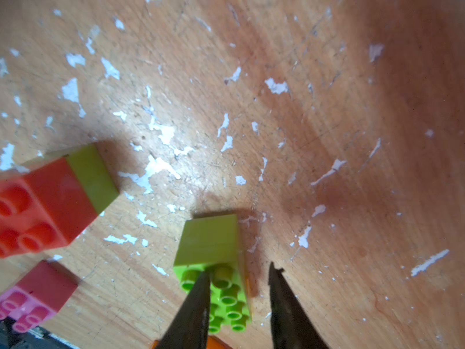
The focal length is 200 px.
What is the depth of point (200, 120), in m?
0.099
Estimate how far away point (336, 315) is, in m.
0.158
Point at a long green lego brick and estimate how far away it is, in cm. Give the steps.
Pixel: (83, 159)
Endpoints: (81, 184), (106, 170)
Span in pixels = sqrt((106 - 81)**2 + (184 - 170)**2) = 29 px
True span ~ 1.5 cm
Depth = focal length * true span / span in pixels = 200 * 1.5 / 29 = 10.3 cm
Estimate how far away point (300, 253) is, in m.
0.133
